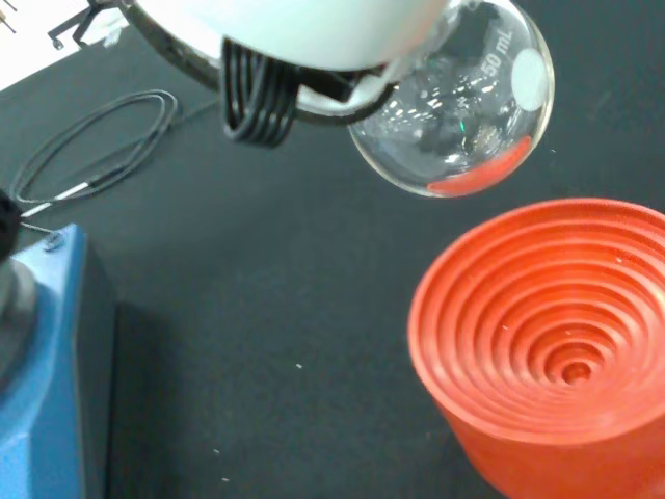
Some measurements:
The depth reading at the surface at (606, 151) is 316 millimeters.
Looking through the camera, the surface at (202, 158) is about 477 millimeters away.
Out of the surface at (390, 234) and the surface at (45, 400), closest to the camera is the surface at (45, 400).
